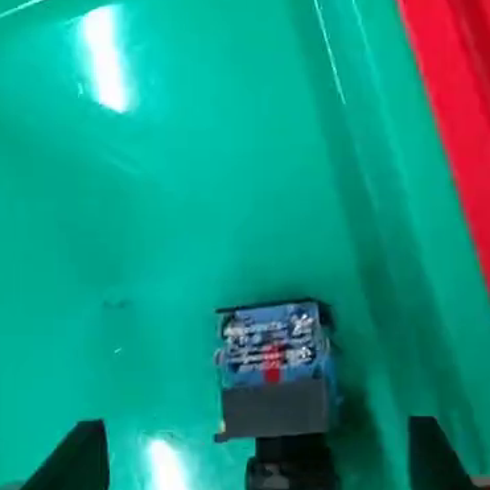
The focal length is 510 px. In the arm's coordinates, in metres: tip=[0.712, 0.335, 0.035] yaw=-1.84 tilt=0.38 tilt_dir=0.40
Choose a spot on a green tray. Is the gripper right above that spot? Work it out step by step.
Green tray: at (25, 215)
Spot straight below the gripper: (262, 423)
Error right in the picture ≈ -0.114 m
Error up in the picture ≈ 0.078 m
Picture right, in the arm's axes = (cos(yaw), sin(yaw)) = (cos(-1.84), sin(-1.84)) = (-0.266, -0.964)
Picture up, in the arm's axes = (-sin(yaw), cos(yaw)) = (0.964, -0.266)
Move = error right * picture right + error up * picture up = -0.114 * (-0.266, -0.964) + 0.078 * (0.964, -0.266) = (0.106, 0.089) m
New position = tip + move = (0.712, 0.335) + (0.106, 0.089) = (0.818, 0.424) m
Distance to move = sqrt(0.106^2 + 0.089^2) = 0.138 m
Lined up (within 0.02 m)? 0.138 >= 0.02, so no
